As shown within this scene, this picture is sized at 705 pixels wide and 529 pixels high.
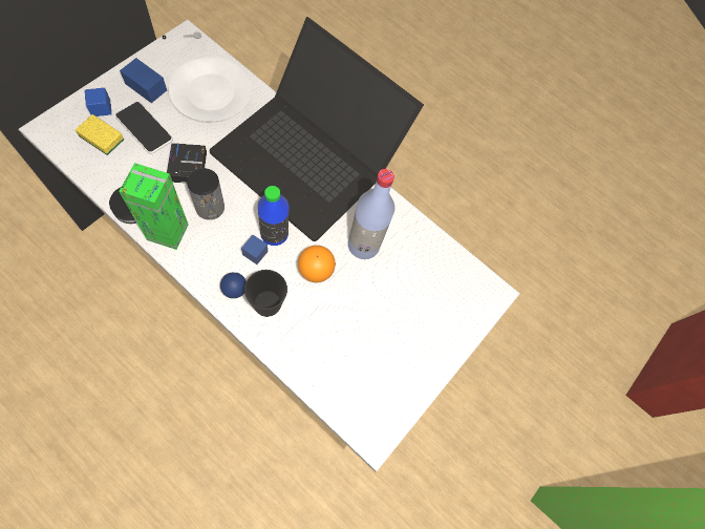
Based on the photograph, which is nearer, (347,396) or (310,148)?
(347,396)

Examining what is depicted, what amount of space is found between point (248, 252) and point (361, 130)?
400 mm

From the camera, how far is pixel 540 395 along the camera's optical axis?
6.653 ft

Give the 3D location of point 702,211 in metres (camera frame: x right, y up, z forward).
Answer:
(1.607, 0.244, 2.444)

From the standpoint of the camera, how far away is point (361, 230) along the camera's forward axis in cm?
110.0

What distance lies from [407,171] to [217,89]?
3.780 feet

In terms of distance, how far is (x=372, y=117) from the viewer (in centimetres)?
123.6

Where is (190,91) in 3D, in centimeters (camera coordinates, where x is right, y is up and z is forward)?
(-40.9, 43.5, 133.8)

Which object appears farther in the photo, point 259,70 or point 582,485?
point 259,70

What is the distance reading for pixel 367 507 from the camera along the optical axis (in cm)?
180.9

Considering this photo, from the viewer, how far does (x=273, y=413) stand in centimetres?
189.0

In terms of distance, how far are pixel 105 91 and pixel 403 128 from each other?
28.05 inches

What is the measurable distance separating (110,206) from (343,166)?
53.7 cm

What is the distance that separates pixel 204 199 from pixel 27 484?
4.173 feet

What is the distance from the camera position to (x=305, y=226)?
48.19 inches

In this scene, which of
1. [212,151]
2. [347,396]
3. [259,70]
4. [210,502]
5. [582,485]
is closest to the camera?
[347,396]

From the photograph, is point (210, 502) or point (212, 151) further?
point (210, 502)

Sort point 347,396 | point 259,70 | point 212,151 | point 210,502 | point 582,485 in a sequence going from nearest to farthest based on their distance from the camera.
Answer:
point 347,396
point 212,151
point 210,502
point 582,485
point 259,70

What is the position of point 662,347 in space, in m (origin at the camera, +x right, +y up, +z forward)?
(1.222, -0.329, 2.098)

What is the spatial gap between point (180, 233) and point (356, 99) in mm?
506

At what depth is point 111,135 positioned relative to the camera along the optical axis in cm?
123.8

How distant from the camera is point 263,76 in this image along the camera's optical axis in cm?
244.9

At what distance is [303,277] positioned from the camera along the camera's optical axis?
3.899 ft
